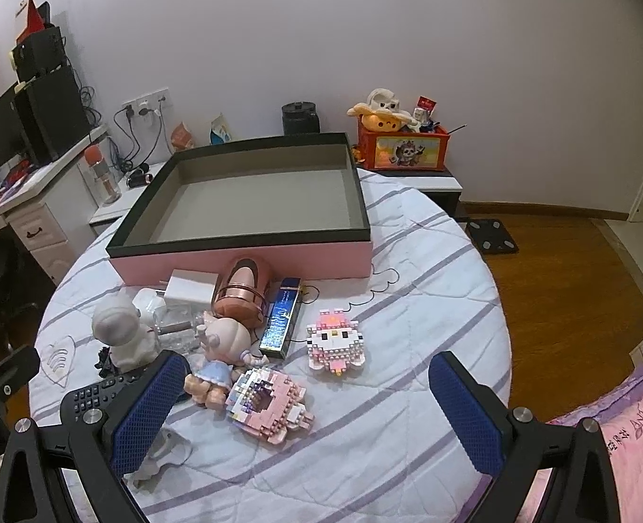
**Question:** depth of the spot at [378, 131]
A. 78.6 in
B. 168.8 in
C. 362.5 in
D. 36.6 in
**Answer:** D.

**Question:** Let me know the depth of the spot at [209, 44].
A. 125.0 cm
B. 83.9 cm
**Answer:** B.

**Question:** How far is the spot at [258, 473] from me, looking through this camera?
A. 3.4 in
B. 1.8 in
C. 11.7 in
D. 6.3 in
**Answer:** D.

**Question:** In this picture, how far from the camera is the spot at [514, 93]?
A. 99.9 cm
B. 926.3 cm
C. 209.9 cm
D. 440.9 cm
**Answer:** A.

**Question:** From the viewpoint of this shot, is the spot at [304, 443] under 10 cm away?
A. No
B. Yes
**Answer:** A.

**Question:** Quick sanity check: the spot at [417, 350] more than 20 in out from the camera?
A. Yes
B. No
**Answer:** B.

